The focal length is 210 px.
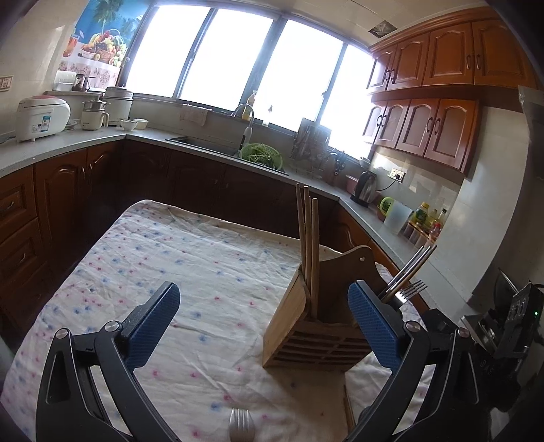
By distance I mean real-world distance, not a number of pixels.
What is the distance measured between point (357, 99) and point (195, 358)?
7.316 ft

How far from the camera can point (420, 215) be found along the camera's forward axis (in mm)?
1050

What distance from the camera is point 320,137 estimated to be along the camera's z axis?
4.765 feet

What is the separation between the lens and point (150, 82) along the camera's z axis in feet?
4.888

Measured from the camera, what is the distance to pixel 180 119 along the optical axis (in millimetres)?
1506

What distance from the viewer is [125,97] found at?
1.122m

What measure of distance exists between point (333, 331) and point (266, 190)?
42.66 inches

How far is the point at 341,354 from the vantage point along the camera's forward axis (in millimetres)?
225

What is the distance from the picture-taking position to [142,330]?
0.067 meters

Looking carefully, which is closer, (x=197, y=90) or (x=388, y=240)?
(x=388, y=240)

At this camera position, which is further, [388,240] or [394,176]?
[394,176]

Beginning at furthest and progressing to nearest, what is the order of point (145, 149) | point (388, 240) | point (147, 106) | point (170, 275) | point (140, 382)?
point (147, 106) → point (145, 149) → point (388, 240) → point (170, 275) → point (140, 382)

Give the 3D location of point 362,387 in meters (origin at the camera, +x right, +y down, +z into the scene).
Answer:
(0.160, 0.260, 0.227)

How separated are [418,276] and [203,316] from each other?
69.0 centimetres

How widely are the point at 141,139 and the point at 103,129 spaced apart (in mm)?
339

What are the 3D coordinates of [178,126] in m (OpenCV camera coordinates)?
(-0.693, -0.803, 1.528)

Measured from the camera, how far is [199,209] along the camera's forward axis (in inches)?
50.14

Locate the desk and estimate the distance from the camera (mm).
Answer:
(190,258), 389 mm
